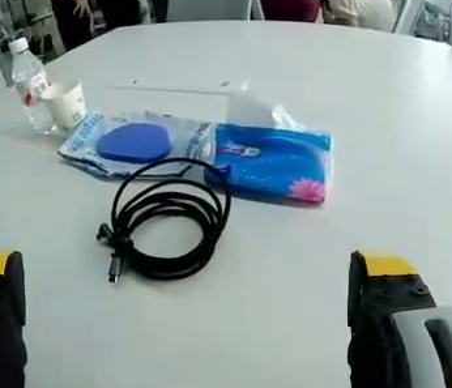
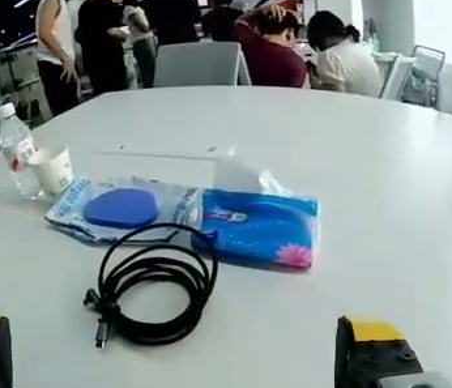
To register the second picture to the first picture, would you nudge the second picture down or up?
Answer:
up
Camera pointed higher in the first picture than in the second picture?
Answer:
no
